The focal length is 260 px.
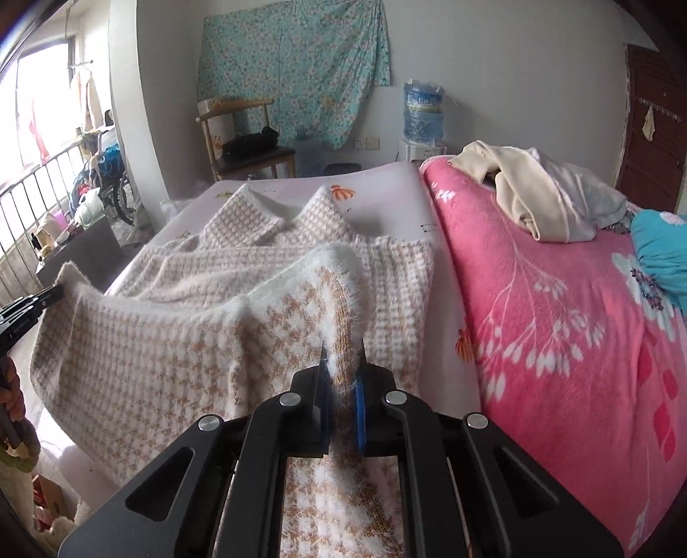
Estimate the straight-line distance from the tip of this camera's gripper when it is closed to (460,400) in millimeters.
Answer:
135

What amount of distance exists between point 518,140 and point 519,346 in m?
1.95

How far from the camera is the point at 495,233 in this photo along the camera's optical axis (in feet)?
1.08

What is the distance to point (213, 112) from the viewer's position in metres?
1.07

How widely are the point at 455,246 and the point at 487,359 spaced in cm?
18.7

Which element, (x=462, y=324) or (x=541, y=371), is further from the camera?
(x=462, y=324)

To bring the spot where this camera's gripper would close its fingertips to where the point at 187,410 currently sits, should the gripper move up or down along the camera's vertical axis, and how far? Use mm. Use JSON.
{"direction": "down", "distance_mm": 46}

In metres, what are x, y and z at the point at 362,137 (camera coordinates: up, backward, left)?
(0.997, -1.588, -0.149)

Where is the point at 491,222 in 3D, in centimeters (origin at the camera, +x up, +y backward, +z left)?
(9.6, -35.0, -23.0)

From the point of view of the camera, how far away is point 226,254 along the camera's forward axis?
334 millimetres

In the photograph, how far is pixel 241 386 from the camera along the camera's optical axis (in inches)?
5.51

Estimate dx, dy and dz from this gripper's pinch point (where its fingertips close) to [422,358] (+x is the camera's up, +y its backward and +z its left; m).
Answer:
(-0.030, -0.093, -0.072)

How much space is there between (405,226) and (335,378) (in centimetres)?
33.9

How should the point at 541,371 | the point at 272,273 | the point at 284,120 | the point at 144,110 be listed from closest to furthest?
the point at 541,371 → the point at 272,273 → the point at 144,110 → the point at 284,120

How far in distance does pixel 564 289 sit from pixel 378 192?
38.1 centimetres

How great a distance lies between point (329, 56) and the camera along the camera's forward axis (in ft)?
3.98

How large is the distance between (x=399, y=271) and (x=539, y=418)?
21.2cm

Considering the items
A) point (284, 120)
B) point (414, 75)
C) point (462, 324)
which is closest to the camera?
point (462, 324)

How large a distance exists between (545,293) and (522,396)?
136 mm

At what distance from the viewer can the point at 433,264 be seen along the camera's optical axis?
0.976 feet

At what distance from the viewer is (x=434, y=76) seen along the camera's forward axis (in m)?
1.22

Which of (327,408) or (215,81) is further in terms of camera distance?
(215,81)

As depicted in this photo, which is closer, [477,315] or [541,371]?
[541,371]

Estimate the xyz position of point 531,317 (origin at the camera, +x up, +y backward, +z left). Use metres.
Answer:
(-0.034, -0.219, -0.196)

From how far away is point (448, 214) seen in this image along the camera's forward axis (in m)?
0.41

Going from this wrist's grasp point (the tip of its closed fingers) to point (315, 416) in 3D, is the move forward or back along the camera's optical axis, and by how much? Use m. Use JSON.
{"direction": "back", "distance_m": 0.058}

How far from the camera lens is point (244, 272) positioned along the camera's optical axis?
301 mm
